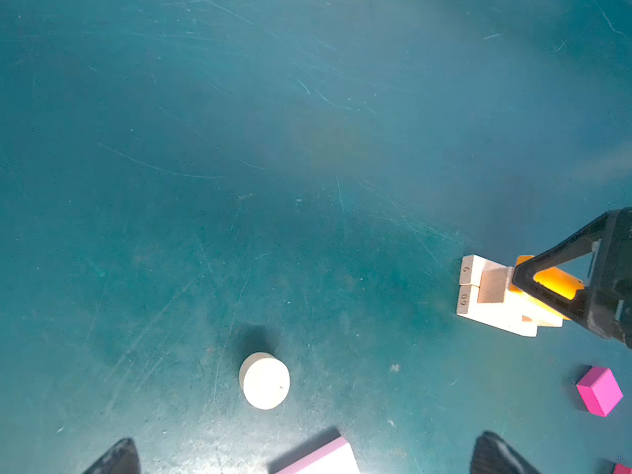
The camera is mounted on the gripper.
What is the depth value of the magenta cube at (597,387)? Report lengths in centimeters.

31.9 cm.

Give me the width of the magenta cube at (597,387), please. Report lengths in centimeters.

3.7 cm.

